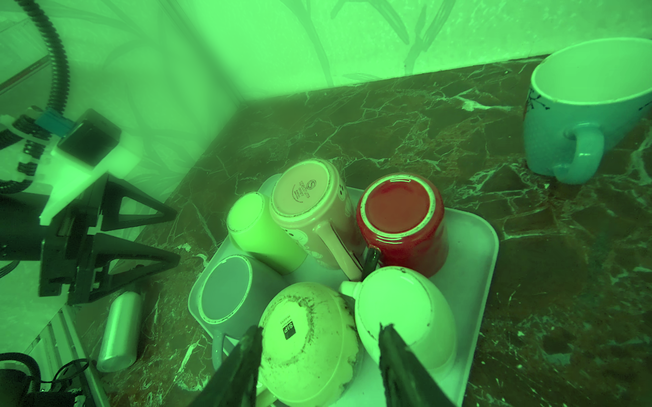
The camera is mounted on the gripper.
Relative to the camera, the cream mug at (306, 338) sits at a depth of 0.187 m.
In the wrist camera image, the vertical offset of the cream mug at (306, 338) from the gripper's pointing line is 0.088 m down.
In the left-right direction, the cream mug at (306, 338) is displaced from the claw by 0.007 m to the left.
